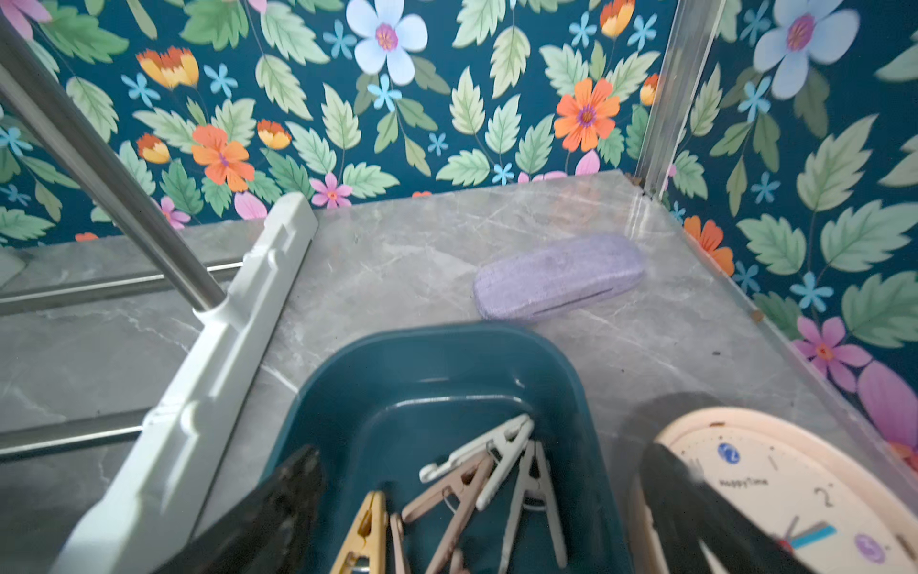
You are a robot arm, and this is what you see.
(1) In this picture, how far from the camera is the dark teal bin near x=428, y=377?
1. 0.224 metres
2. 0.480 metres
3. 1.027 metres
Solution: 1
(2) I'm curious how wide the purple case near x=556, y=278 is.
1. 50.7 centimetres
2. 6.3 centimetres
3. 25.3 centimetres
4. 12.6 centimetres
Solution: 2
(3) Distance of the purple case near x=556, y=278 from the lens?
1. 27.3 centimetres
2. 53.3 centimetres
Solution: 1
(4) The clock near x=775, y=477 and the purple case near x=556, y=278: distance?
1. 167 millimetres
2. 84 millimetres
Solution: 1
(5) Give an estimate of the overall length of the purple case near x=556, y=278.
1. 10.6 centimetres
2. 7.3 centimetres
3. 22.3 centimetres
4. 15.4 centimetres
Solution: 4
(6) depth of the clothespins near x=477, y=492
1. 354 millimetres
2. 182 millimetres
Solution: 2
